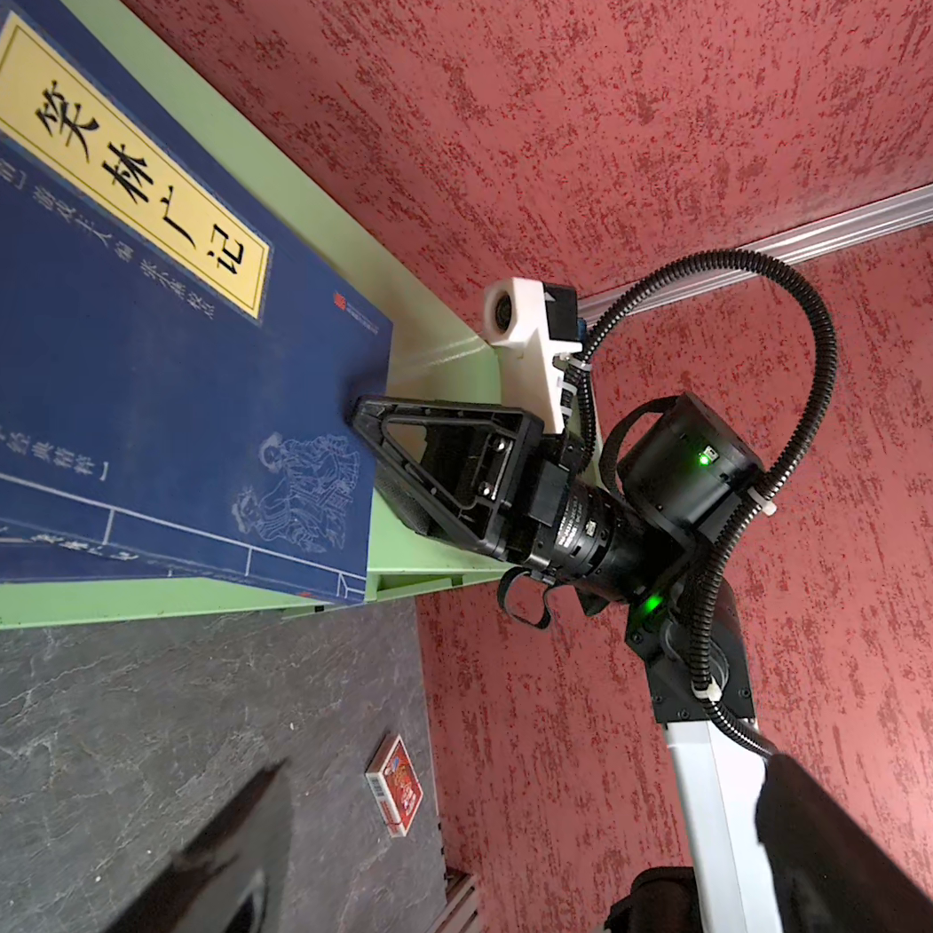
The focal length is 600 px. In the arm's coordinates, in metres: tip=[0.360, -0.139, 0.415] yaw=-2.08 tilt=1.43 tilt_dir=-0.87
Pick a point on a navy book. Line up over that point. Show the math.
Navy book: pixel (39, 340)
Where the gripper would land: (14, 858)
Error right in the image ~ -0.053 m (measured in the arm's xy plane; from this camera angle, the point appears right of the landing spot)
Error up in the image ~ 0.094 m
Image right, in the arm's axes = (cos(yaw), sin(yaw)) = (cos(-2.08), sin(-2.08)) = (-0.487, -0.873)
Image up, in the arm's axes = (-sin(yaw), cos(yaw)) = (0.873, -0.487)
Move = error right * image right + error up * image up = -0.053 * (-0.487, -0.873) + 0.094 * (0.873, -0.487) = (0.108, 0.000) m
Goal = tip + move = (0.360, -0.139) + (0.108, 0.000) = (0.468, -0.139) m
Distance to move = sqrt(0.108**2 + 0.000**2) = 0.108 m
Already lined up (within 0.02 m)? 0.108 >= 0.02, so no
